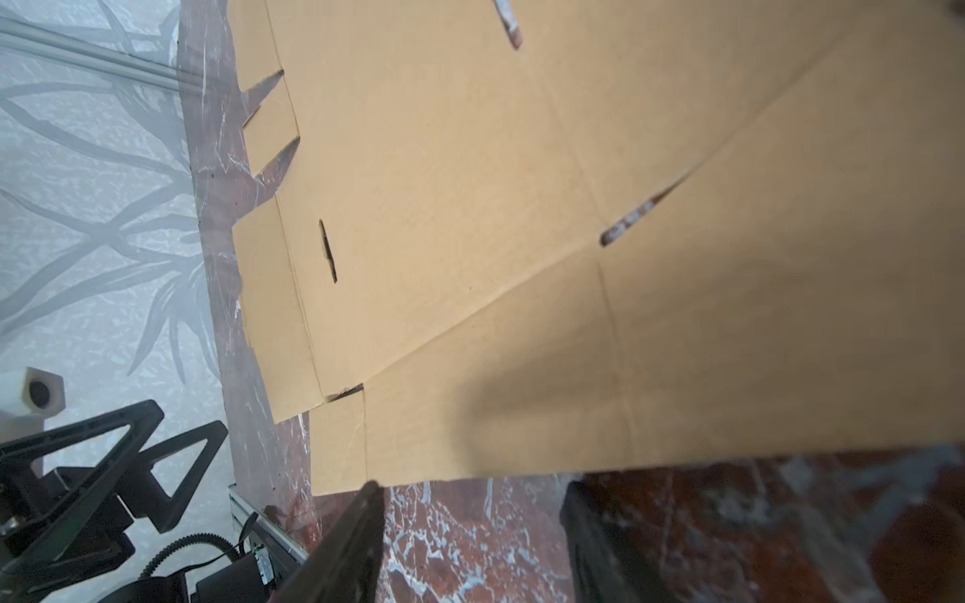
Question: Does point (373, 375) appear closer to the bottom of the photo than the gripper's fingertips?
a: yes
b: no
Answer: b

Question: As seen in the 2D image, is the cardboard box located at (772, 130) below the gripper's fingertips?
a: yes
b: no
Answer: b

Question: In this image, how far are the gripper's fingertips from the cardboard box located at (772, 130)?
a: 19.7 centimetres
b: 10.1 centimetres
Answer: b

